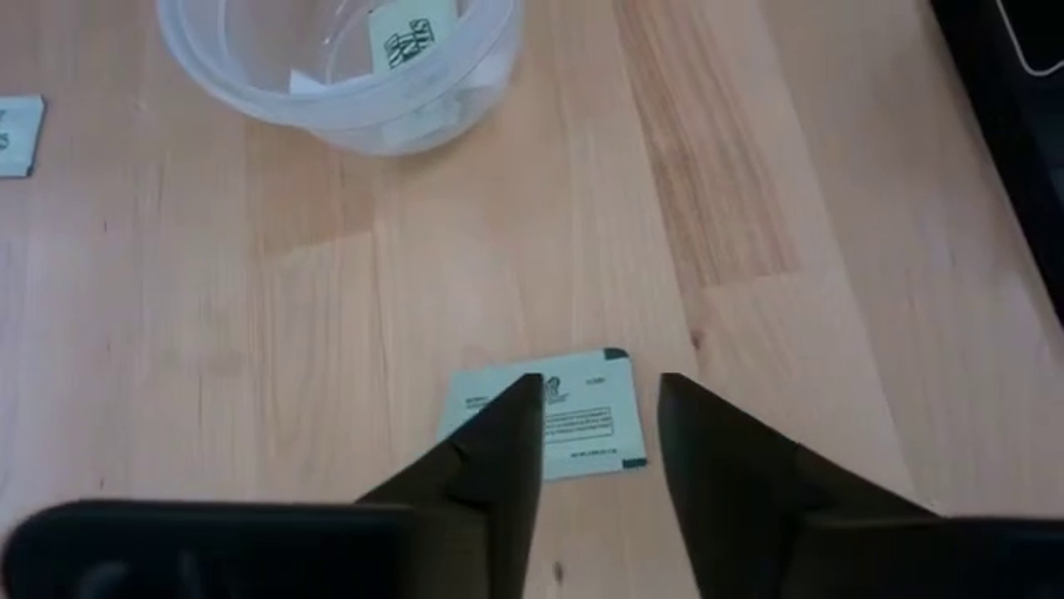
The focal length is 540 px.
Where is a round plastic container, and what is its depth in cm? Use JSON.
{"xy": [278, 55], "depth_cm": 17.7}
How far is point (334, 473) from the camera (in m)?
0.163
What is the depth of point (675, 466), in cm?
9.3
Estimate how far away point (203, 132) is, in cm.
20.0
